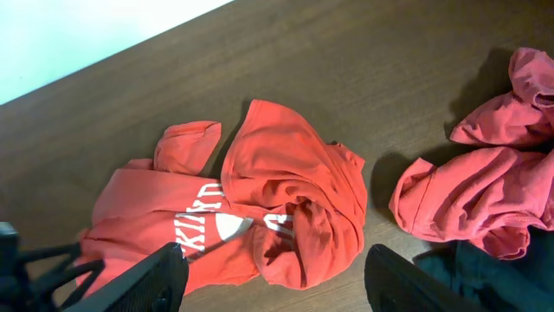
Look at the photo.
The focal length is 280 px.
The estimated depth of the spot at (249,95) from the camera is 45 cm.
The distance from the camera to the spot at (336,94) is 43 cm.
Of the spot at (396,73) and the spot at (377,279), the camera is farther from the spot at (396,73).
The z-distance from the camera to the spot at (302,15) is 47 cm.
In camera coordinates, the spot at (372,135) has a depth of 41 cm.
